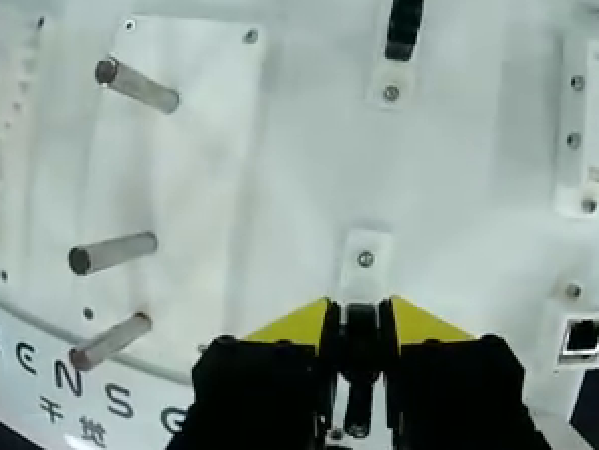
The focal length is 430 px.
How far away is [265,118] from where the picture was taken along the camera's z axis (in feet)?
0.455

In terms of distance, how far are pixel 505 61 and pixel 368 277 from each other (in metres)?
0.086

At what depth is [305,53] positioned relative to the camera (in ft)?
0.442

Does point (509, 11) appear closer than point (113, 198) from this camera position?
Yes

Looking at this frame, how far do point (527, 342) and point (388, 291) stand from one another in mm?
54

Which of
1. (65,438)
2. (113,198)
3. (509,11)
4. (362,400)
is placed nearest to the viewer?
(362,400)

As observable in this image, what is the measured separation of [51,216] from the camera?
157 mm

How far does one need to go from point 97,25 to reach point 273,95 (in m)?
0.083

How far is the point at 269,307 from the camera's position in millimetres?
145

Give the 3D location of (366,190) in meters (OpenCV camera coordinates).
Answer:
(0.021, -0.011, 0.136)

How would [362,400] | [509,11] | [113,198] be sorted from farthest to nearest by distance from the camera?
[113,198], [509,11], [362,400]

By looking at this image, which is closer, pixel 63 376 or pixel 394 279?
pixel 394 279

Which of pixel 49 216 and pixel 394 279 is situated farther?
pixel 49 216

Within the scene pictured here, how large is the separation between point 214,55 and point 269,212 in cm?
5.6

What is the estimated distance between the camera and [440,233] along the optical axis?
0.133 m

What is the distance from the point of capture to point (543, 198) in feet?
0.414

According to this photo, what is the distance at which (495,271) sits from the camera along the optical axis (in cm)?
13.1

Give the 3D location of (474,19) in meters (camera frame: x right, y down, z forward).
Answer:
(0.059, -0.070, 0.124)

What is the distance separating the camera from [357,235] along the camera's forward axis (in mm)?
137

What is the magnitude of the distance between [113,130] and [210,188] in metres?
0.045

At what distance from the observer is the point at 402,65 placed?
0.128m

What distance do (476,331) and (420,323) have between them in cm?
5.6

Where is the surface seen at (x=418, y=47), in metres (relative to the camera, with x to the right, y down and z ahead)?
(0.039, -0.059, 0.129)
